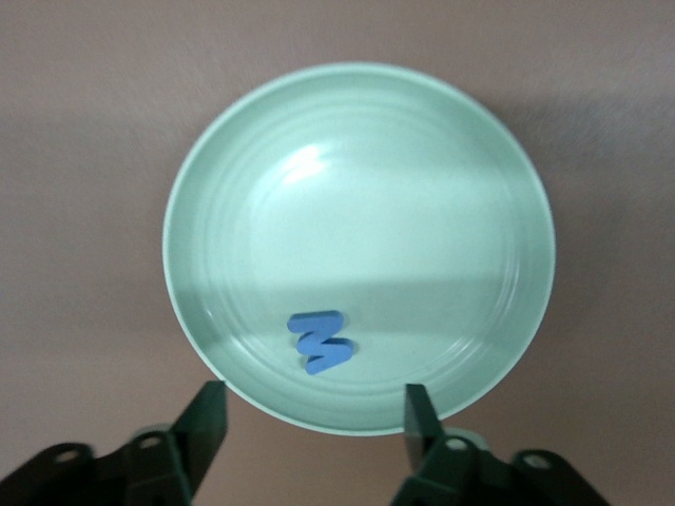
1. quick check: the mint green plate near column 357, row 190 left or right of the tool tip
Right.
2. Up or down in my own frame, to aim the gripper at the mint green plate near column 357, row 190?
Up.
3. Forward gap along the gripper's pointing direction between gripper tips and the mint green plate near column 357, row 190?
2.5 in.
